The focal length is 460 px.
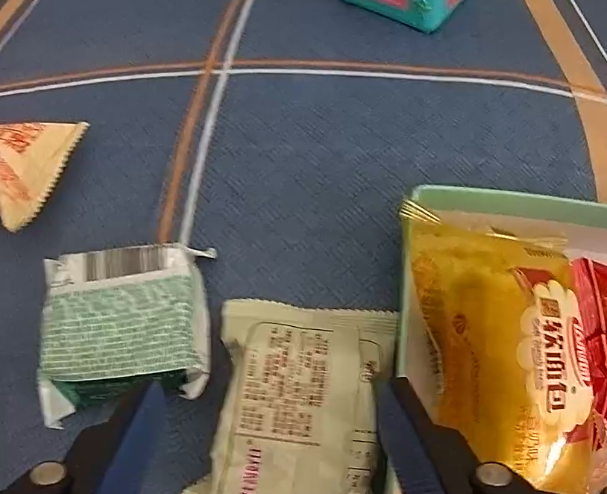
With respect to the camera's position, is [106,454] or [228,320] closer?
[106,454]

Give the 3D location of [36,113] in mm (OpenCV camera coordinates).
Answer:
(-157, -81, 230)

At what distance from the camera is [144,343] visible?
0.145m

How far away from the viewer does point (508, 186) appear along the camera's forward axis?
19.0 cm

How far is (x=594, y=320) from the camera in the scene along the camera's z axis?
0.124 m

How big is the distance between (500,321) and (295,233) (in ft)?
0.307

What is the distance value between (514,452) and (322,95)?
179 mm

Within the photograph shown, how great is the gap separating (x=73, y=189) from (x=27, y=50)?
15.8cm

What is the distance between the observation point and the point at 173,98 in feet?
0.735

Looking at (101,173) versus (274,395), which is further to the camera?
(101,173)

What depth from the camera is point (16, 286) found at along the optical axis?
0.594 ft

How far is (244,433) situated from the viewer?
0.446 feet

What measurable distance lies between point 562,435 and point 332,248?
0.111 metres

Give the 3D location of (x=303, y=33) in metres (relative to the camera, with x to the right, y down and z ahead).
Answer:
(0.002, -0.123, 0.245)

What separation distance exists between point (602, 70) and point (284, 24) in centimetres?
20.0

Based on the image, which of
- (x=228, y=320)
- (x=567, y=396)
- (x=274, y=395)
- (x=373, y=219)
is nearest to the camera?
(x=567, y=396)

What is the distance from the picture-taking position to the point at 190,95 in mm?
224

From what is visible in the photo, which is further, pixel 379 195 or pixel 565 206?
pixel 379 195

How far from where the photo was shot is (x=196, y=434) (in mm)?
153

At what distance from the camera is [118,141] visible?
21.3 centimetres

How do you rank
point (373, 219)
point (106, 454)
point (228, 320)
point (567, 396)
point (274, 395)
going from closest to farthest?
point (106, 454) < point (567, 396) < point (274, 395) < point (228, 320) < point (373, 219)

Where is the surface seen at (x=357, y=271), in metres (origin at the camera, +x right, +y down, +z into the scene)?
(0.021, 0.009, 0.177)

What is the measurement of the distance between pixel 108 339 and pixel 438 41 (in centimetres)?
23.0
